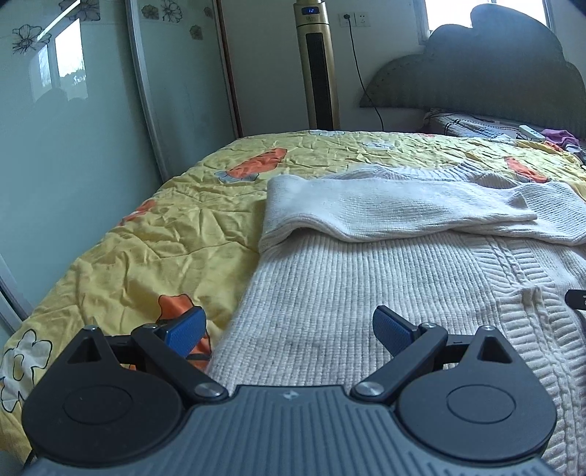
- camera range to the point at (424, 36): 104.0 cm
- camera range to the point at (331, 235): 25.7 cm
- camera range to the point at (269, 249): 25.8 cm
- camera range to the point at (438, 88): 117.4 cm
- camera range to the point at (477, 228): 24.7 cm
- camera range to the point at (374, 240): 25.9 cm
